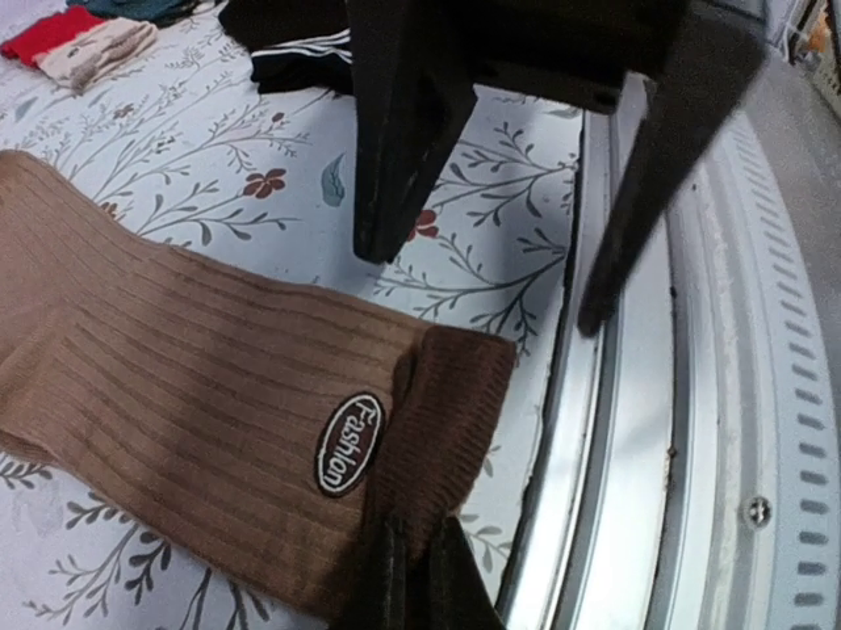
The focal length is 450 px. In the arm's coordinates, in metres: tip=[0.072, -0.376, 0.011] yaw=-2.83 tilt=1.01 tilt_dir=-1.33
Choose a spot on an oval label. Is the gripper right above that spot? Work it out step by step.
Oval label: pixel (348, 440)
Going straight down, the gripper lands at: (418, 535)
Error right in the image ~ -0.017 m
Error up in the image ~ 0.023 m
Image right, in the arm's axes = (cos(yaw), sin(yaw)) = (cos(-2.83), sin(-2.83)) = (-0.952, -0.307)
Image up, in the arm's axes = (-sin(yaw), cos(yaw)) = (0.307, -0.952)
Move = error right * image right + error up * image up = -0.017 * (-0.952, -0.307) + 0.023 * (0.307, -0.952) = (0.023, -0.017) m
New position = tip + move = (0.072, -0.376) + (0.023, -0.017) = (0.095, -0.393) m
Distance to move = sqrt(0.023**2 + (-0.017)**2) = 0.029 m
Lined up (within 0.02 m)? 0.029 >= 0.02, so no
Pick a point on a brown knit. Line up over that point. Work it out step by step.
Brown knit: pixel (181, 379)
Going straight down, the gripper lands at: (418, 535)
Error right in the image ~ -0.065 m
Error up in the image ~ 0.037 m
Image right, in the arm's axes = (cos(yaw), sin(yaw)) = (cos(-2.83), sin(-2.83)) = (-0.952, -0.307)
Image up, in the arm's axes = (-sin(yaw), cos(yaw)) = (0.307, -0.952)
Move = error right * image right + error up * image up = -0.065 * (-0.952, -0.307) + 0.037 * (0.307, -0.952) = (0.073, -0.015) m
New position = tip + move = (0.072, -0.376) + (0.073, -0.015) = (0.145, -0.391) m
Distance to move = sqrt(0.073**2 + (-0.015)**2) = 0.075 m
Lined up already (within 0.02 m)? 0.075 >= 0.02, so no
